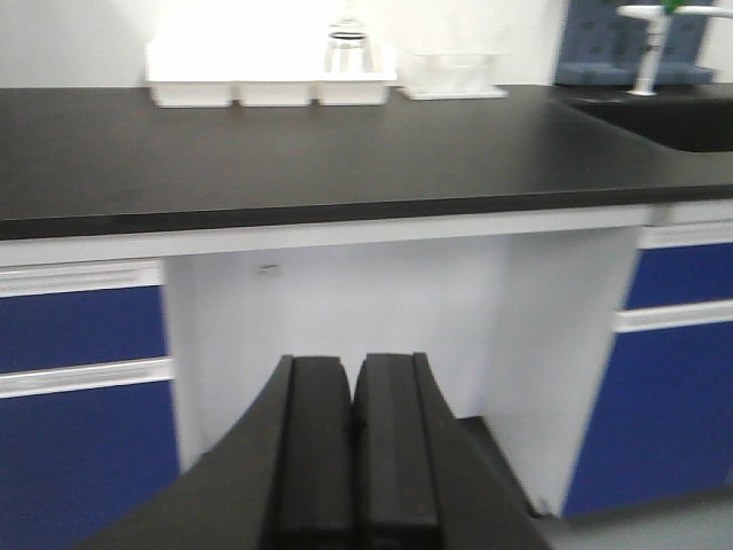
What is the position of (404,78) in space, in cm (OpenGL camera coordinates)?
(13.2, 42.2, -140.2)

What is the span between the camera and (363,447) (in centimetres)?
8.8

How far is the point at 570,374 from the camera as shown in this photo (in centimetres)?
101.2

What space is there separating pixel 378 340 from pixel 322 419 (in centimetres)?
116.2

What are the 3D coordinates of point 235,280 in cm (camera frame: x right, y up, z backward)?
(-22.5, -6.0, -109.7)

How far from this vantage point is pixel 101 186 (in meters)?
0.716

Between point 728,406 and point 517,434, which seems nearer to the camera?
point 728,406

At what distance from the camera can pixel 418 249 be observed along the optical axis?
1.166m

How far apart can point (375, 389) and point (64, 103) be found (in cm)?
120.7

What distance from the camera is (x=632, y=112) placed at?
4.312 feet

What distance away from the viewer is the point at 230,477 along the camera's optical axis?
76 mm

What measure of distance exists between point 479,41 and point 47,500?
1282mm

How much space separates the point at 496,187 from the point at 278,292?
0.536 metres

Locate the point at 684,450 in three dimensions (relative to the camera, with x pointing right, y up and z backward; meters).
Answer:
(0.622, -0.377, -1.062)

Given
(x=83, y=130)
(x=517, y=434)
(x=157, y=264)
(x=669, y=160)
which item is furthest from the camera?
(x=517, y=434)

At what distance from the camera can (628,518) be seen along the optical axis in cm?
112.4

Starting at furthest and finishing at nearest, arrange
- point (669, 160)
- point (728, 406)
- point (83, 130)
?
point (728, 406) → point (83, 130) → point (669, 160)

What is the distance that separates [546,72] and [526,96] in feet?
0.713

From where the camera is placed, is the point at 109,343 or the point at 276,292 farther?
the point at 276,292

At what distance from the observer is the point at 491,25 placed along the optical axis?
1.381m

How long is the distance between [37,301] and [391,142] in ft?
1.831

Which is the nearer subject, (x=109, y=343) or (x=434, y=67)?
(x=109, y=343)

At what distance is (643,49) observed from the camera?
1457 mm
